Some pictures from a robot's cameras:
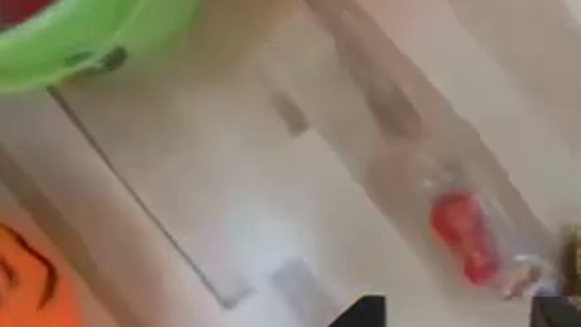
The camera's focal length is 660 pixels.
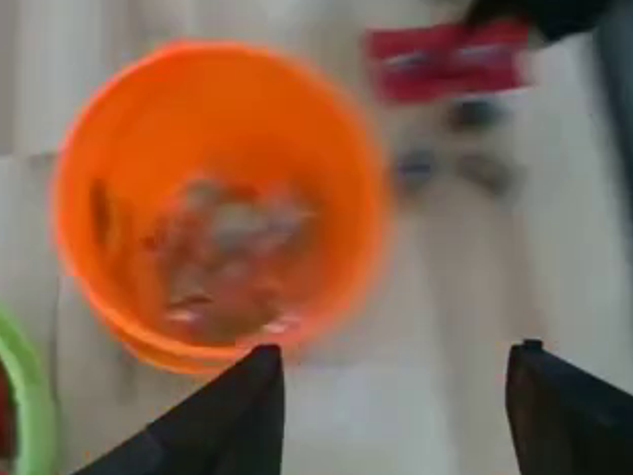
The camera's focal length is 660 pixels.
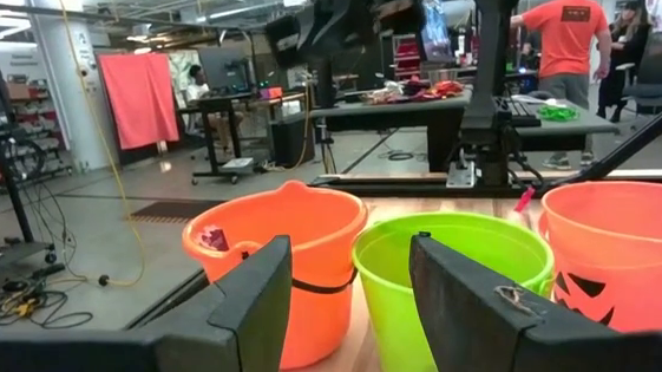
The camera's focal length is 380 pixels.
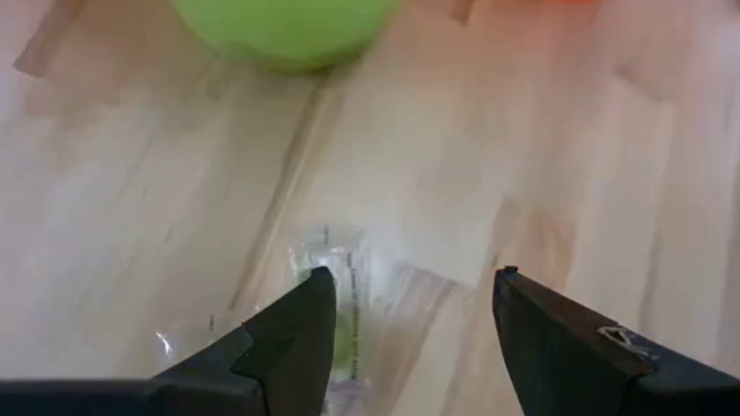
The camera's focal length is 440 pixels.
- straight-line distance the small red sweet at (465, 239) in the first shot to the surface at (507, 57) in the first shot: 90 millimetres.
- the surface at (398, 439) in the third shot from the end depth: 378 millimetres.
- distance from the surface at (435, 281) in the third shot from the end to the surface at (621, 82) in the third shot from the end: 204 millimetres.
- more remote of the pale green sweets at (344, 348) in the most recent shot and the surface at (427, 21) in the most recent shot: The surface at (427, 21) in the most recent shot.
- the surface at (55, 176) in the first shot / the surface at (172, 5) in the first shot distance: 108 millimetres.
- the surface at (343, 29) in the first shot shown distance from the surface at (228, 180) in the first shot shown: 91 millimetres.
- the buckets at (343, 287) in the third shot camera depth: 322 millimetres.
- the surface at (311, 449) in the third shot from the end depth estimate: 372 millimetres.
